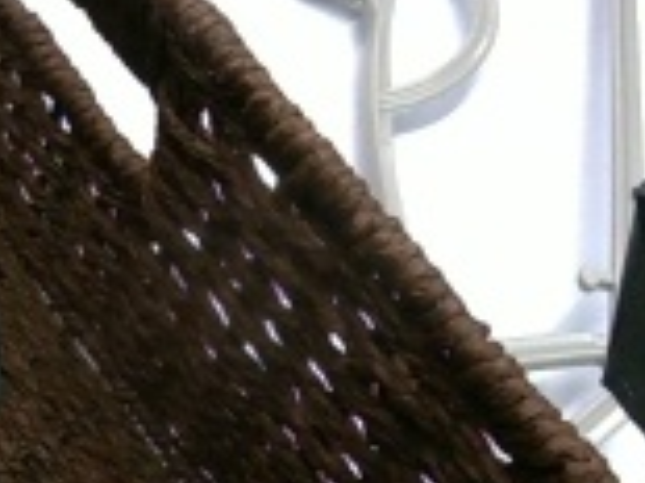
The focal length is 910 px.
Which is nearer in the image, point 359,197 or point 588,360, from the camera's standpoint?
point 359,197

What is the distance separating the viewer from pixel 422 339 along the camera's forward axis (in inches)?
5.28

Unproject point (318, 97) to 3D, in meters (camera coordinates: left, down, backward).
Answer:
(0.002, -0.050, -0.325)

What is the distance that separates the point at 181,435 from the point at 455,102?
7.13 inches

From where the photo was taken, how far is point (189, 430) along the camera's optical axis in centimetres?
21.4

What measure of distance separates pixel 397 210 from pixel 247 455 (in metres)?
0.128

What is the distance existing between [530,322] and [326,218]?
16.6 centimetres

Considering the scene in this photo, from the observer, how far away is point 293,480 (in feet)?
0.598

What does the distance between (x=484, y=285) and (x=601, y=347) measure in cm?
4.1

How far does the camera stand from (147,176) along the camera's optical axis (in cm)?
18.5

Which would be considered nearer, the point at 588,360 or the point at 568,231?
the point at 588,360

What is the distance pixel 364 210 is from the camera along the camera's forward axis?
138 millimetres

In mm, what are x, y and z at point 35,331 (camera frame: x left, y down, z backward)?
(77, 24, -237)

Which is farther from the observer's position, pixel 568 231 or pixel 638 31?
pixel 638 31

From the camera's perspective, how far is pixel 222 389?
7.62 inches

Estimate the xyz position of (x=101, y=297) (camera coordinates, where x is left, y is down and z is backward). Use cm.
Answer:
(5.6, 1.4, -22.4)

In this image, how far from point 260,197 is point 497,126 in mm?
204

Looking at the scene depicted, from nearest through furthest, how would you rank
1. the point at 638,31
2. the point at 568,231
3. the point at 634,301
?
the point at 634,301 < the point at 568,231 < the point at 638,31

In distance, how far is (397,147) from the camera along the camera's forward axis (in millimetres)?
322

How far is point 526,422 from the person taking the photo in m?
0.122

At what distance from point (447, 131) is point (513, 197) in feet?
0.113

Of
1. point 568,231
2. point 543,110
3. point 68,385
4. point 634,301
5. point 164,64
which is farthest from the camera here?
point 543,110

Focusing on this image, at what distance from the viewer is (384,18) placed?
359 mm
